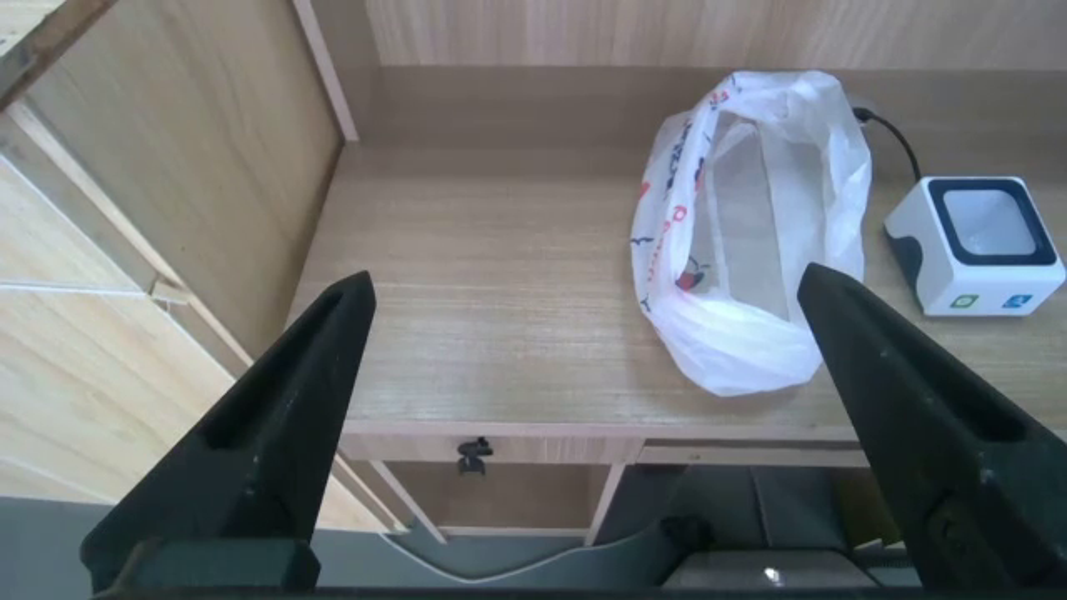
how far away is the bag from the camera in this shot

0.547 m

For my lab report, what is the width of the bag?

0.196 m

